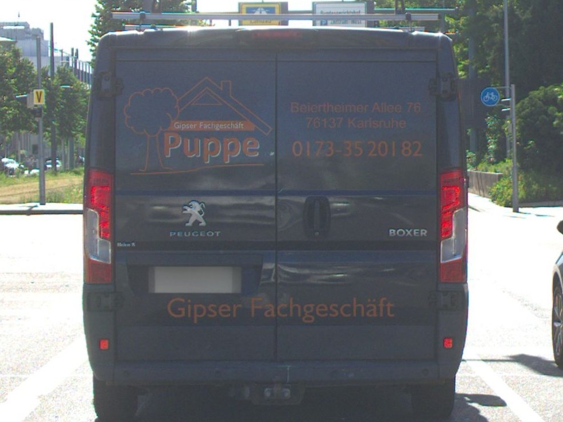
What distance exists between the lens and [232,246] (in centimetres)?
1018

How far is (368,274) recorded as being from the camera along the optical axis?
1020 cm

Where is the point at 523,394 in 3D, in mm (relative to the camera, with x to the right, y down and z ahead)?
(1519, 1142, 12314)

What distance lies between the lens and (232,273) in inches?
403

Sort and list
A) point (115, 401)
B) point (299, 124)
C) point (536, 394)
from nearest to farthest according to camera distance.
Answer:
point (299, 124), point (115, 401), point (536, 394)

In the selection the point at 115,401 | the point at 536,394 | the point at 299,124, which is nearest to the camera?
the point at 299,124

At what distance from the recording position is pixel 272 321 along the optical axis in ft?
33.6

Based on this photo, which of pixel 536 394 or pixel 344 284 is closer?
pixel 344 284

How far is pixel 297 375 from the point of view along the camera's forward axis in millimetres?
10104

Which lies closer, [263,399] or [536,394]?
[263,399]

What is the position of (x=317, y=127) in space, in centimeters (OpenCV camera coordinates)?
(18, -43, 1019)

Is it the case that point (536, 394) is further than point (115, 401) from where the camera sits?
Yes

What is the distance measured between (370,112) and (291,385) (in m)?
1.48

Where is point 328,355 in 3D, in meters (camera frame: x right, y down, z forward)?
(0.24, 0.75, 10.27)

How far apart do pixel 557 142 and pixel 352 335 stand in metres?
49.1

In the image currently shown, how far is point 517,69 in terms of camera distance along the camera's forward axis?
65.9 metres

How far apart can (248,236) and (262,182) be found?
0.29 meters

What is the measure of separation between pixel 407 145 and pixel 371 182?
262 millimetres

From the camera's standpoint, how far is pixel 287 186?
10.2 metres

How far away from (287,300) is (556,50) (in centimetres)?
5492

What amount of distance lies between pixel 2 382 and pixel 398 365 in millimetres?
3778

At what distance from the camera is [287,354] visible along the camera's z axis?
10.2 metres

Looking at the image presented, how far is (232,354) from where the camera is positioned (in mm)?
10229
